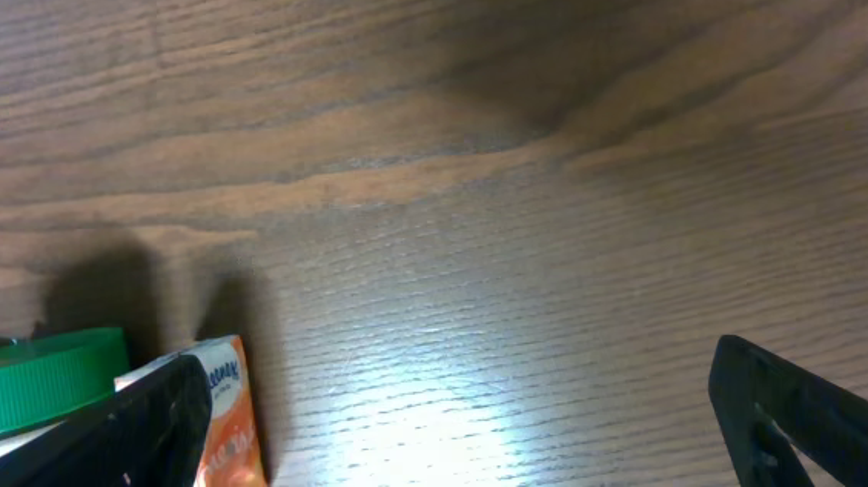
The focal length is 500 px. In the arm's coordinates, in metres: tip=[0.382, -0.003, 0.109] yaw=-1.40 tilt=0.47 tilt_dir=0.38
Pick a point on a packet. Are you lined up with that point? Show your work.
Packet: pixel (234, 433)
Going straight down, the gripper lands at: (477, 298)
Error right in the image ≈ -0.099 m
Error up in the image ≈ -0.056 m
Image right, in the arm's axes = (cos(yaw), sin(yaw)) = (cos(-1.40), sin(-1.40)) = (0.170, -0.985)
Image up, in the arm's axes = (-sin(yaw), cos(yaw)) = (0.985, 0.170)
Move = error right · image right + error up · image up = -0.099 · (0.170, -0.985) + (-0.056) · (0.985, 0.170) = (-0.072, 0.088) m
Goal = tip + move = (0.382, -0.003) + (-0.072, 0.088) = (0.310, 0.085) m
Distance to move = √((-0.072)² + 0.088²) = 0.114 m
Lined up (within 0.02 m)? 0.114 ≥ 0.02, so no
